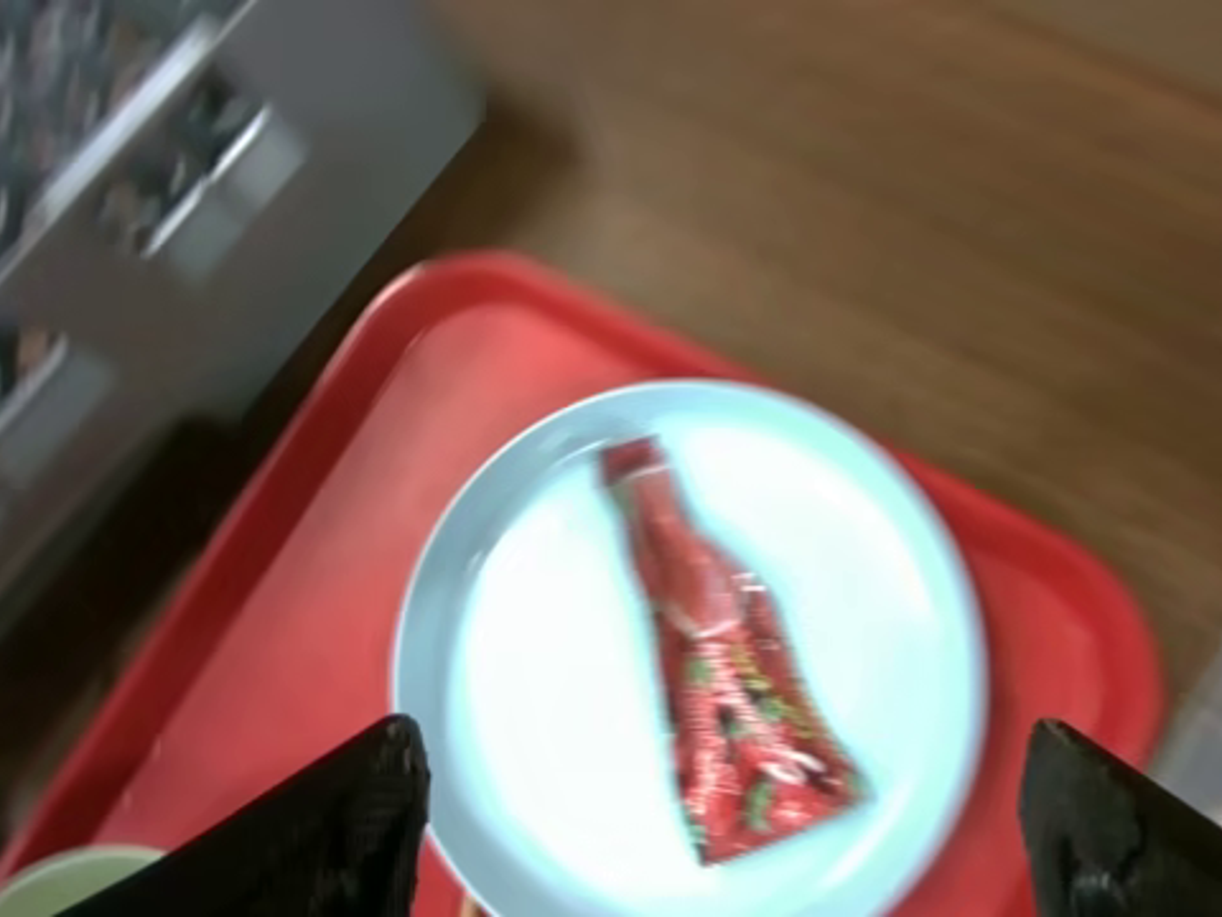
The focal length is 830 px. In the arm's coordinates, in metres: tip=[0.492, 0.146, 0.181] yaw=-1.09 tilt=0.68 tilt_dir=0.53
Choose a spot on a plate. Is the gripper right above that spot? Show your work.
Plate: at (523, 671)
Going straight down, the gripper lands at: (744, 701)
Offset right in the image ≈ -0.074 m
Offset up in the image ≈ 0.008 m
Image right, in the arm's axes = (cos(yaw), sin(yaw)) = (cos(-1.09), sin(-1.09)) = (0.462, -0.887)
Image up, in the arm's axes = (-sin(yaw), cos(yaw)) = (0.887, 0.462)
Move = offset right · image right + offset up · image up = -0.074 · (0.462, -0.887) + 0.008 · (0.887, 0.462) = (-0.027, 0.069) m
New position = tip + move = (0.492, 0.146) + (-0.027, 0.069) = (0.465, 0.215) m
Length of the move = √((-0.027)² + 0.069²) = 0.074 m
Lined up (within 0.02 m)? 0.074 ≥ 0.02, so no
